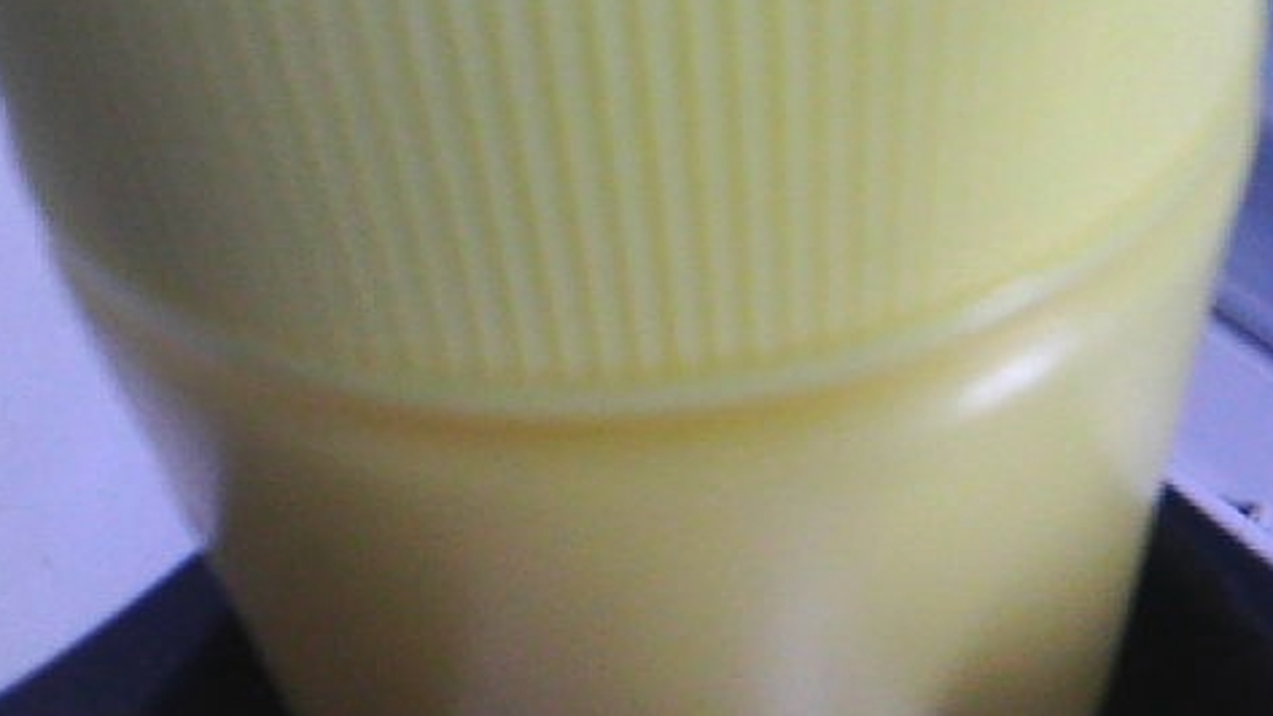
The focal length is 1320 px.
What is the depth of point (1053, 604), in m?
0.06
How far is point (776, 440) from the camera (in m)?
0.05
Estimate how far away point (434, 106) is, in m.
0.06
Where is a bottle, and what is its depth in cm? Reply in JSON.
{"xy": [623, 57], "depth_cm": 5.7}
